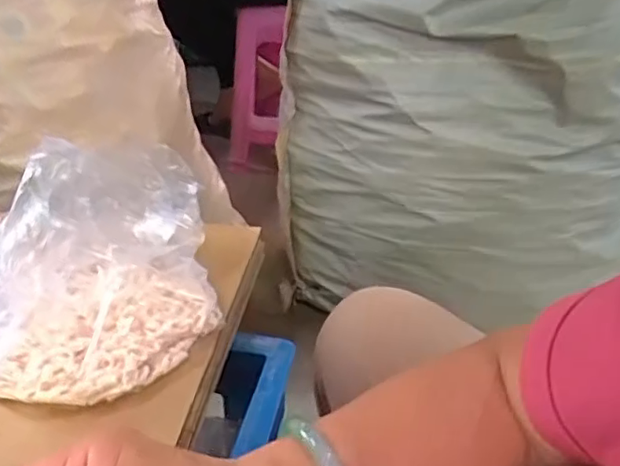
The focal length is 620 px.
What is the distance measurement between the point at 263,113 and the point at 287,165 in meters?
0.737

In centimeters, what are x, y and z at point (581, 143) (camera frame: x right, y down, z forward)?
(37.1, -12.2, 84.3)

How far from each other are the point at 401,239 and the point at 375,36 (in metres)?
0.304

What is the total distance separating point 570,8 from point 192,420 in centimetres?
64.1

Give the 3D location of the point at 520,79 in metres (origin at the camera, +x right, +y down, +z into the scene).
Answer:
(0.276, -0.200, 0.808)

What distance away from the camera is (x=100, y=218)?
0.517 m

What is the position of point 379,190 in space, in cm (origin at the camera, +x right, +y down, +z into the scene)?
(10.5, -6.5, 93.6)

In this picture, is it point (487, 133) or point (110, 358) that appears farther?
point (487, 133)

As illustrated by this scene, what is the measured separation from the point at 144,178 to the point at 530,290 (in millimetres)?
703

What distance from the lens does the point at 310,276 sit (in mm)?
1124

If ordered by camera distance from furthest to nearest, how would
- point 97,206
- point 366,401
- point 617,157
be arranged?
point 617,157
point 97,206
point 366,401

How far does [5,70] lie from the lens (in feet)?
2.829

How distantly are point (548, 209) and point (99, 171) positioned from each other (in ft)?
2.098

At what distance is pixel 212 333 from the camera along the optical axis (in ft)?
1.579

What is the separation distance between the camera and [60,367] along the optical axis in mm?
425

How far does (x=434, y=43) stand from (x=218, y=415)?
1.754 feet

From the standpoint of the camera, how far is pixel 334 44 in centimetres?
85.0

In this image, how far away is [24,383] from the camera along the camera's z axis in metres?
0.423

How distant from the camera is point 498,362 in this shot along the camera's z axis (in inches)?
14.29

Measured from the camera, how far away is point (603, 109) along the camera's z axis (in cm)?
82.3

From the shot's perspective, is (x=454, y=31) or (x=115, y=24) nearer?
(x=454, y=31)

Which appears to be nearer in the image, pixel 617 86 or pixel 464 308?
pixel 617 86

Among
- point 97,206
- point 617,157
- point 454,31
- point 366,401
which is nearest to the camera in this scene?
point 366,401
